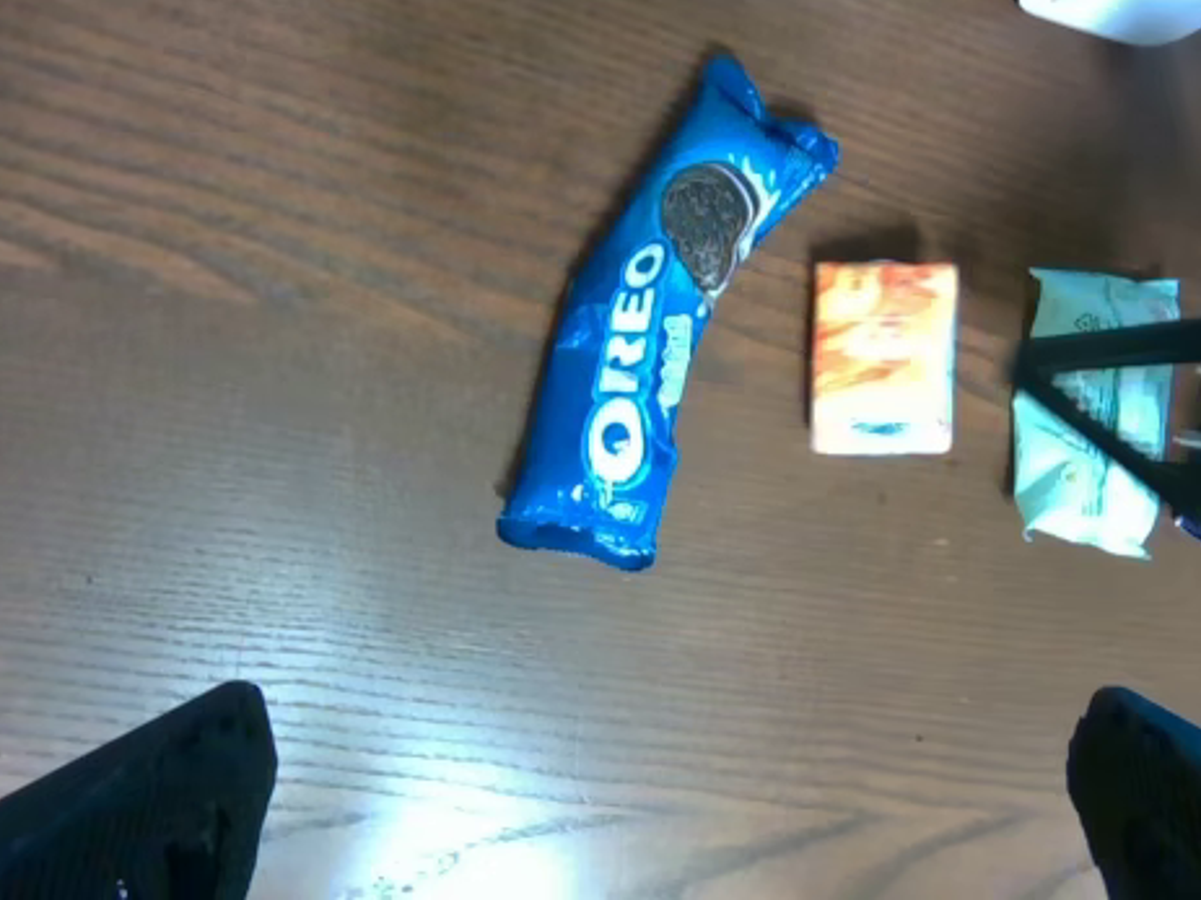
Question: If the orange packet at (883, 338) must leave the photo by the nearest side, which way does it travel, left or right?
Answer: Right.

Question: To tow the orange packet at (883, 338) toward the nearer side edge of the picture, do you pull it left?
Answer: No.

